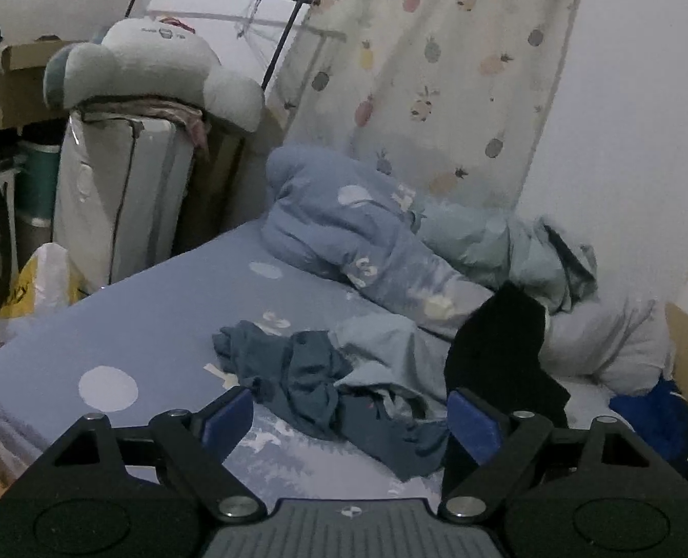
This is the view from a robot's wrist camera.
Q1. Where in the image do you see the plush toy, and how far from the camera (in centimetres)?
A1. (151, 67), 88.9 centimeters

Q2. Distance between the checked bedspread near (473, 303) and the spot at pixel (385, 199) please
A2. I don't see the checked bedspread anywhere in the frame.

Q3. Depth to the bunched blue duvet near (357, 240), please.
A3. 103.3 centimeters

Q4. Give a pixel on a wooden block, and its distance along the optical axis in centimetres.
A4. I can't answer that: there isn't a wooden block in the photo.

Q5. Where in the image can you see the blue bedsheet?
A5. (151, 322)

